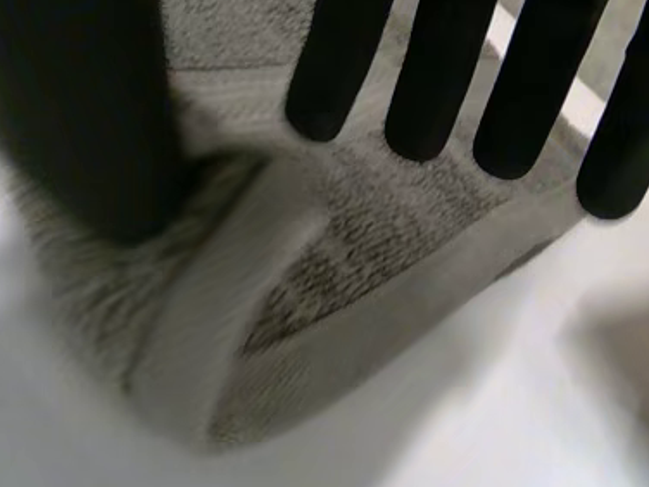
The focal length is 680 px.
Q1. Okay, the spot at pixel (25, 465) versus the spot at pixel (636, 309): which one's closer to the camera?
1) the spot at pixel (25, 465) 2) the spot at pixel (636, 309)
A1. 1

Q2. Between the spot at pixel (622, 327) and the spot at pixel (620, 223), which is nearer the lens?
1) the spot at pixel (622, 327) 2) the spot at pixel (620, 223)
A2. 1

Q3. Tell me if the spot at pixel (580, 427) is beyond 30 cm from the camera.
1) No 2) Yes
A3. 1

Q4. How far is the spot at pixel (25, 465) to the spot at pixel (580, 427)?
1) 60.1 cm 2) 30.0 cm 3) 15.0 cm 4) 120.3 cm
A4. 3

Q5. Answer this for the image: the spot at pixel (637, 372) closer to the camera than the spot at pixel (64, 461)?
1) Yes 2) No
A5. 2

